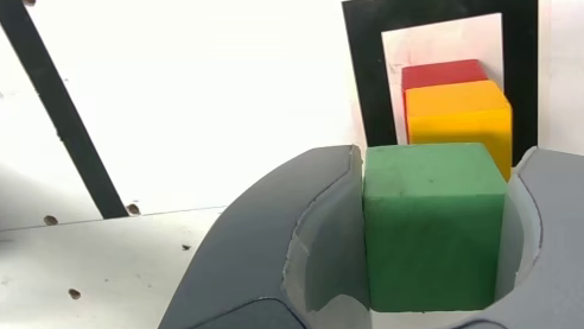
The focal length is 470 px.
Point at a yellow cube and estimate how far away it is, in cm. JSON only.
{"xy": [471, 112], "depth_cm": 18.1}
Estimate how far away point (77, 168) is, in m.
0.298
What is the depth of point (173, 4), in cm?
24.4
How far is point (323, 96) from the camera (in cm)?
26.2
